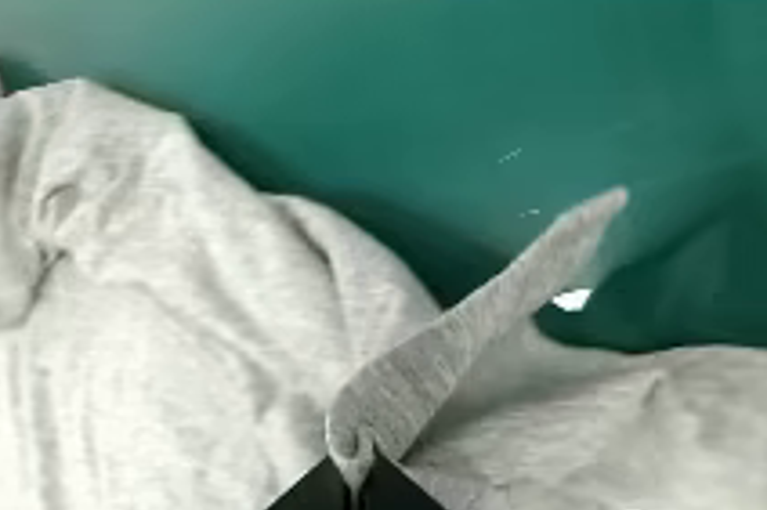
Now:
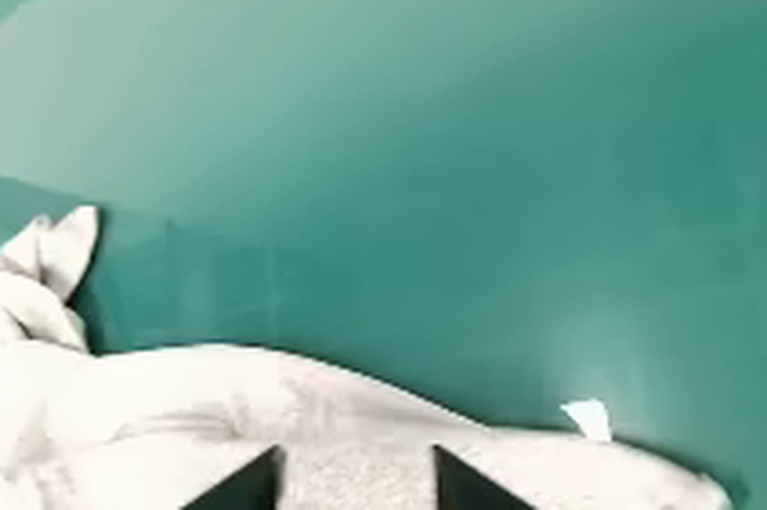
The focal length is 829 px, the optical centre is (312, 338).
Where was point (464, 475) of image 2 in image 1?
on the gripper
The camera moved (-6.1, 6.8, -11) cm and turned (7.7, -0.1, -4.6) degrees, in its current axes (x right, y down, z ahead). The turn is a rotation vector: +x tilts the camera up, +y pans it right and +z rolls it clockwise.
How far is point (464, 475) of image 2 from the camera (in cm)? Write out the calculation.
Match in image 1: it moves with the camera, so can't triangulate
Estimated depth ≈ 14.7 cm
